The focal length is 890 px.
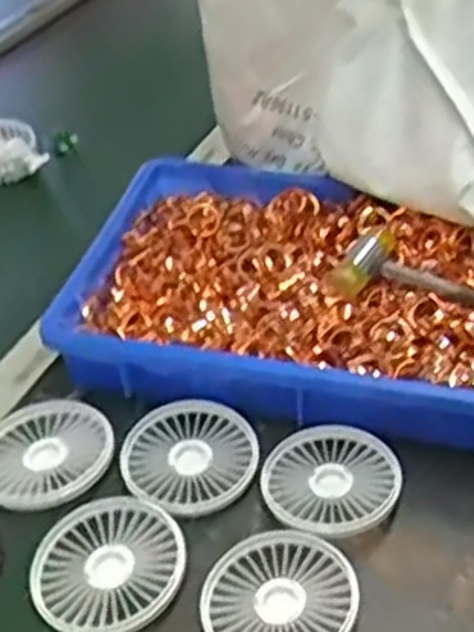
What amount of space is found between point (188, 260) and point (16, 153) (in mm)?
310

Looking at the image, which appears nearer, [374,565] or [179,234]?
[374,565]

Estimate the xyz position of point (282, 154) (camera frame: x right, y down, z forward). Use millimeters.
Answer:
(40, -138, 764)

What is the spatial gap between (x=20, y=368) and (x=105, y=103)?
4.426ft

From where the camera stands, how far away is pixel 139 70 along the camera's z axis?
1.83 m

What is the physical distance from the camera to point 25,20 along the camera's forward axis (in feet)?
4.02

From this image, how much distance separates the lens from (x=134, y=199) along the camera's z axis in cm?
74.0

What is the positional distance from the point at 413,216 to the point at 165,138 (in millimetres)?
1310

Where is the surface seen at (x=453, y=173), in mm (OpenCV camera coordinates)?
(155, -102, 628)

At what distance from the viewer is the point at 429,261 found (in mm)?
625

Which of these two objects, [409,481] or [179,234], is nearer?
[409,481]

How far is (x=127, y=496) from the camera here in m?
0.57

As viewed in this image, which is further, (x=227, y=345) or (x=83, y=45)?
(x=83, y=45)

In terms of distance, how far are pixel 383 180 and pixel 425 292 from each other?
0.12 m

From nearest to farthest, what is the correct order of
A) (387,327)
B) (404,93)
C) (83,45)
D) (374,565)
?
(374,565) → (387,327) → (404,93) → (83,45)

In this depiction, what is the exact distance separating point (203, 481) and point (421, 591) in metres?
0.15

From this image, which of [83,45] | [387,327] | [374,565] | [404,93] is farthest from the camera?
[83,45]

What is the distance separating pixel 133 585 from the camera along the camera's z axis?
20.24 inches

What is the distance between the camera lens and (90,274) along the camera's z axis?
2.221 feet

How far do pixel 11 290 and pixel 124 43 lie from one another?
1.07 meters

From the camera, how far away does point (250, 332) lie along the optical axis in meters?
0.62

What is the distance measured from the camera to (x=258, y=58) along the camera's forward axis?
0.71m

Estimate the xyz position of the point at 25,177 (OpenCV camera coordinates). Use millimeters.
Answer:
(-210, -138, 908)
